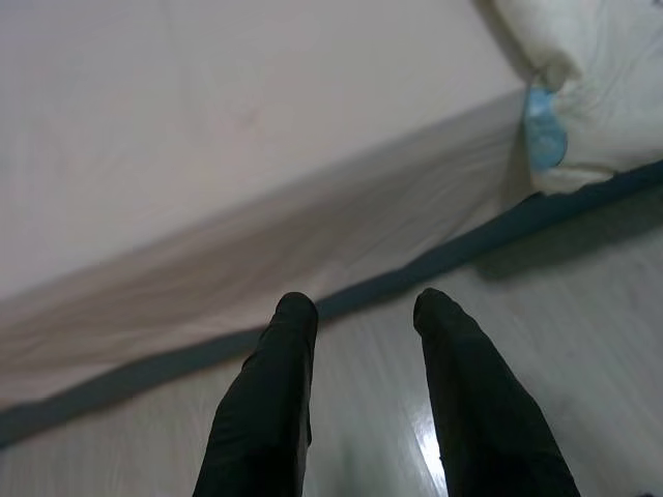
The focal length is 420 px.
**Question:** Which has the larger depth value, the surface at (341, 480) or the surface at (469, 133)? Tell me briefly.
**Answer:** The surface at (341, 480) is the farther one.

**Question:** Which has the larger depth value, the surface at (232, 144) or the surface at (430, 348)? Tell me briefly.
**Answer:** The surface at (232, 144) is the farther one.

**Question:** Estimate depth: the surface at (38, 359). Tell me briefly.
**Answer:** It's 54.4 cm away.

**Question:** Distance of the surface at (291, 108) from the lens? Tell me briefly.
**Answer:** 51.2 cm, roughly.

